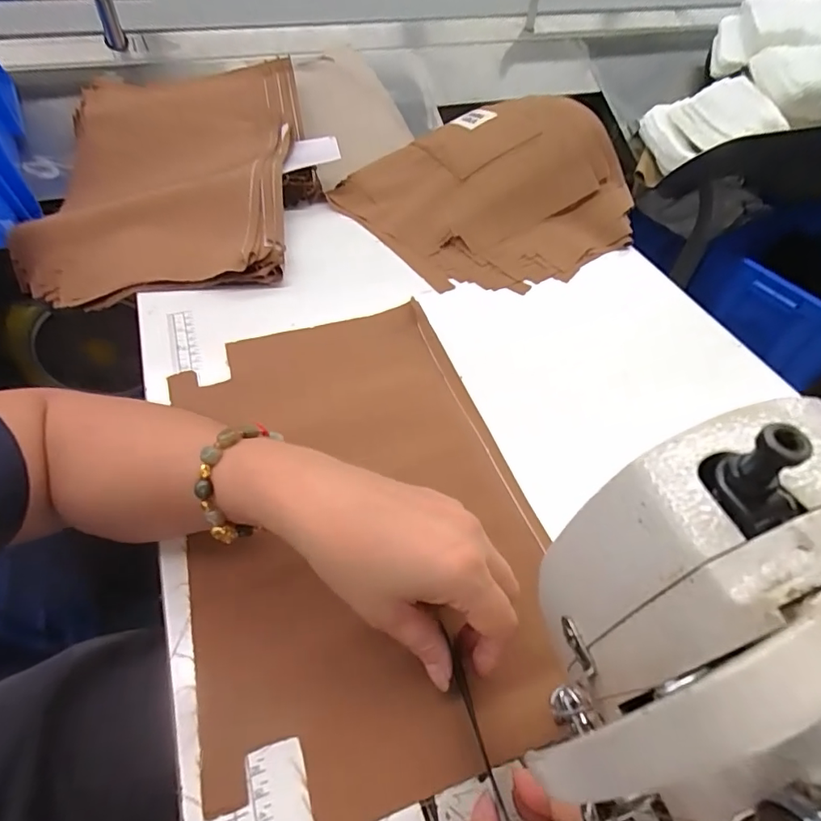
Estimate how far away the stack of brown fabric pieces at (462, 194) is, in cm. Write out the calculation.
Edges: (373, 235), (601, 121)
Physical size ≈ 29.6 cm
Size in pixels = √((601 − 373)² + (235 − 121)²) = 255 px
Focal length ≈ 500 px
Distance = focal length × physical size / size in pixels = 500 × 29.6 / 255 = 58.0 cm
